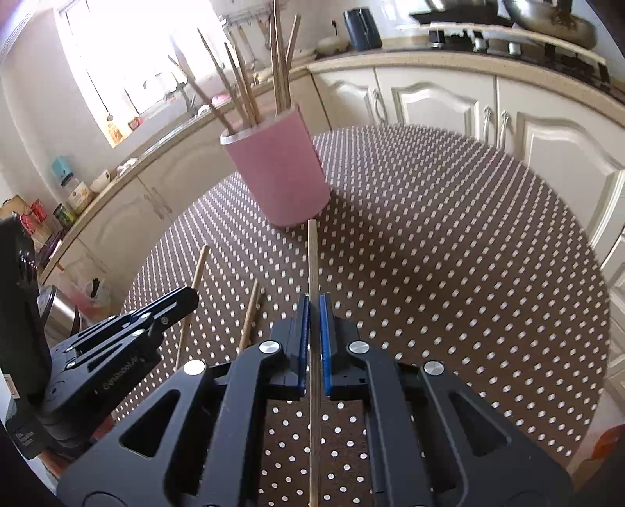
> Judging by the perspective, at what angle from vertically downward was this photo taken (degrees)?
45 deg.
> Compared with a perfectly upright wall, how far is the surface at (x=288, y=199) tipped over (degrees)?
1 deg.
